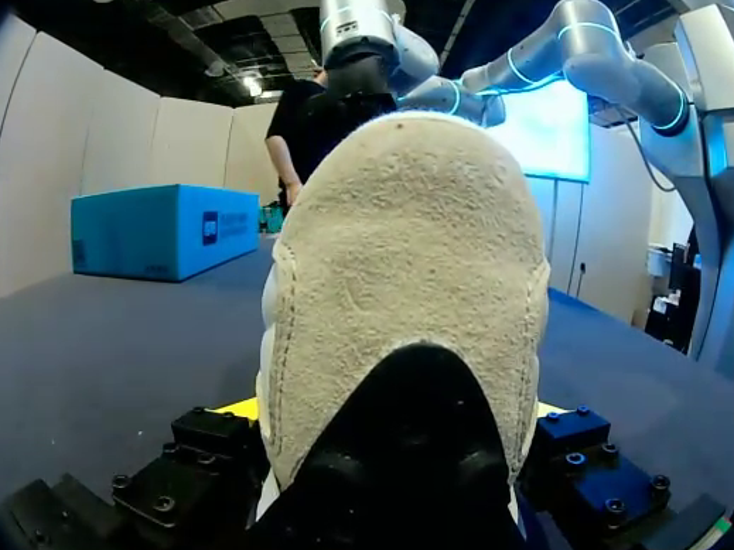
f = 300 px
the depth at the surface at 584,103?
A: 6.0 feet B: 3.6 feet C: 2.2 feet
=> B: 3.6 feet
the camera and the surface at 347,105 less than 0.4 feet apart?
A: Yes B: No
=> B: No
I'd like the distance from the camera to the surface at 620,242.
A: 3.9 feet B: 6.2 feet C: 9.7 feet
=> B: 6.2 feet
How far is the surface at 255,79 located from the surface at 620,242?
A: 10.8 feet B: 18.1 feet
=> B: 18.1 feet
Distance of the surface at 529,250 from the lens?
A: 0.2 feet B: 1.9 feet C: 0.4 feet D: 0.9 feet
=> A: 0.2 feet
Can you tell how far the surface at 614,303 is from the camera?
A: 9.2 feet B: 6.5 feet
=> B: 6.5 feet
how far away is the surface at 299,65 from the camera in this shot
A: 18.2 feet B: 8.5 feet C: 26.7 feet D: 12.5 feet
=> D: 12.5 feet
